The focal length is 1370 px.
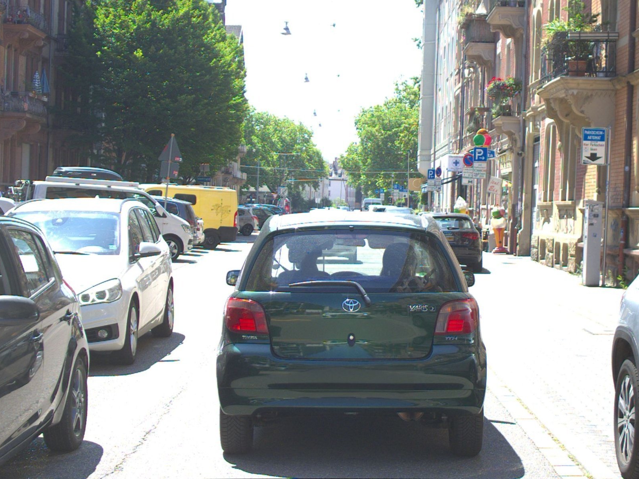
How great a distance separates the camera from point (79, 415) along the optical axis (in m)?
8.41

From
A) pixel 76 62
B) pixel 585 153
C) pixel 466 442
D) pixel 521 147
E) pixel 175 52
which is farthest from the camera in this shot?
pixel 76 62

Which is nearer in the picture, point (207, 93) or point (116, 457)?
point (116, 457)

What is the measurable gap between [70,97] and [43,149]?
4008 mm

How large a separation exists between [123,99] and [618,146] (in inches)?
1618

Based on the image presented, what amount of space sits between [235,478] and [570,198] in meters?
29.0

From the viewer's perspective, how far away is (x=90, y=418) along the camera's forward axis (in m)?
8.65

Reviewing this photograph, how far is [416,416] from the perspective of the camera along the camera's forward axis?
7733mm

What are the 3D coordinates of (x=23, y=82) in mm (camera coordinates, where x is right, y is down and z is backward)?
(-12520, -6582, -57813)

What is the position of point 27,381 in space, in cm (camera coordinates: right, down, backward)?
(-145, 70, -681)

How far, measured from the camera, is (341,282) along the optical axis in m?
9.11

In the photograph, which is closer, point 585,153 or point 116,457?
point 116,457

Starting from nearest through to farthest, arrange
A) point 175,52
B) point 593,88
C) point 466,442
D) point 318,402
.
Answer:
1. point 318,402
2. point 466,442
3. point 593,88
4. point 175,52

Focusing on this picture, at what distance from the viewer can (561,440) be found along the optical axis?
30.0ft

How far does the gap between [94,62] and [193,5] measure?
5235 millimetres

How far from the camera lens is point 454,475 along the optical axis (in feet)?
26.0

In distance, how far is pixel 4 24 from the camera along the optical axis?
2071 inches

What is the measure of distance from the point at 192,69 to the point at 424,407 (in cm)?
5453

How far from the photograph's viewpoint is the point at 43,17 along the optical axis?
5754 centimetres

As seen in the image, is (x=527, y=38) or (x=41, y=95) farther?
(x=41, y=95)

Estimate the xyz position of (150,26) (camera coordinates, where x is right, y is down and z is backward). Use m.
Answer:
(-7.55, -9.48, -61.07)

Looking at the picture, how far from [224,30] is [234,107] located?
388cm

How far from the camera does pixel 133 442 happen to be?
893 cm
